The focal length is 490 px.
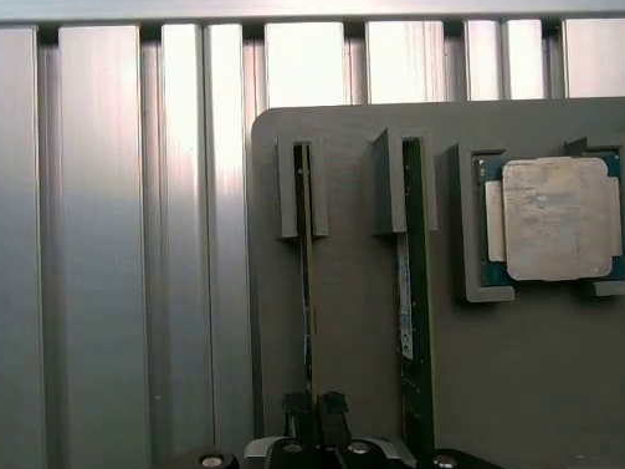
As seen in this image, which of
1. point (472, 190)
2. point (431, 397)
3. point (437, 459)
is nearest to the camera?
point (437, 459)

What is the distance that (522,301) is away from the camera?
189mm

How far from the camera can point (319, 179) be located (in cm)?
17.0

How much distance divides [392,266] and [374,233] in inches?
0.56

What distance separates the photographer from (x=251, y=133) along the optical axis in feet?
0.610

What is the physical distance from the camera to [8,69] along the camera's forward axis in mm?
183

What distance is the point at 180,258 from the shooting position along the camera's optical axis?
0.186 metres

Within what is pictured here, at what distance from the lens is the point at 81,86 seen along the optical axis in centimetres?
18.5

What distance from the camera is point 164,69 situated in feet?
0.620

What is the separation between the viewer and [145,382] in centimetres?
18.3

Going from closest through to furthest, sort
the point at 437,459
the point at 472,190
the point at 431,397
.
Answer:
1. the point at 437,459
2. the point at 431,397
3. the point at 472,190

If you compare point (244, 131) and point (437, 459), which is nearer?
point (437, 459)

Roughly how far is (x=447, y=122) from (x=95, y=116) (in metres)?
0.136

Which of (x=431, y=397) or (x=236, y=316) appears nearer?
(x=431, y=397)

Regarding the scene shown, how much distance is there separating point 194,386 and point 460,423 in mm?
102

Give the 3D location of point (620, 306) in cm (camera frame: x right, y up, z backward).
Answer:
(11.8, -2.8, -19.3)

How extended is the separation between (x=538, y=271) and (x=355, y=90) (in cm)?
9.6

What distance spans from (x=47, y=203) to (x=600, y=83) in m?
0.224

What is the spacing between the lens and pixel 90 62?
186mm

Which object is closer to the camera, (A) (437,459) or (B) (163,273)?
(A) (437,459)

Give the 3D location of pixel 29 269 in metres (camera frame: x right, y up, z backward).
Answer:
(-0.109, -0.013, -0.180)

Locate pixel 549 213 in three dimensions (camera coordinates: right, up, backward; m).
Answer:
(0.083, 0.007, -0.177)

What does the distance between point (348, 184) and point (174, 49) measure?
0.284 feet
